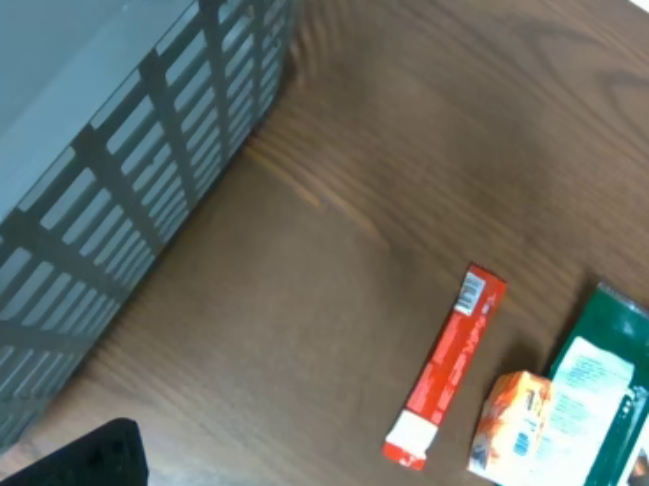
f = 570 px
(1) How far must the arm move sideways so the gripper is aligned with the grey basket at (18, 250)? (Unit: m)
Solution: left 0.141 m
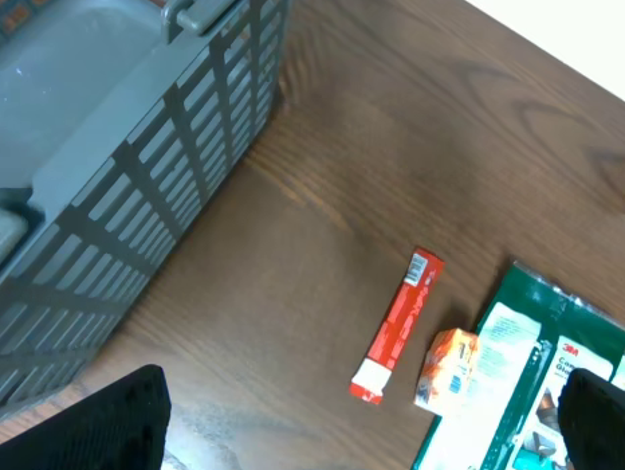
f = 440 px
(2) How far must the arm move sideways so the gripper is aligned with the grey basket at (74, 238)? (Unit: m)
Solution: left 0.143 m
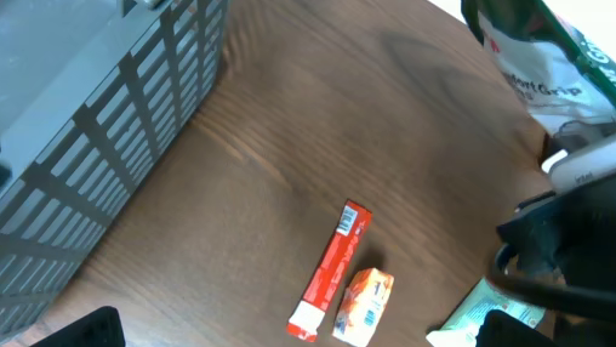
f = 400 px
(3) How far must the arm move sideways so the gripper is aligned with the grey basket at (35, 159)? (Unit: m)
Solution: left 0.128 m
